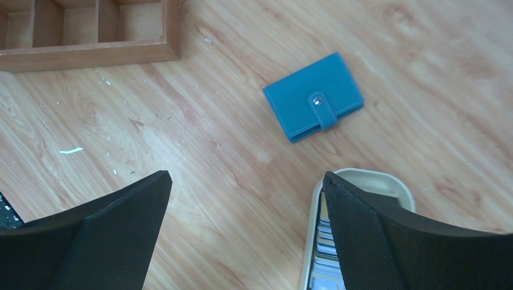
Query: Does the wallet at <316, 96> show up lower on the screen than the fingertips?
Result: no
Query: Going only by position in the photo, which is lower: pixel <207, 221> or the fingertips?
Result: pixel <207, 221>
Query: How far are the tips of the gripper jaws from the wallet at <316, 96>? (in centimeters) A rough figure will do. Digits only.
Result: 20
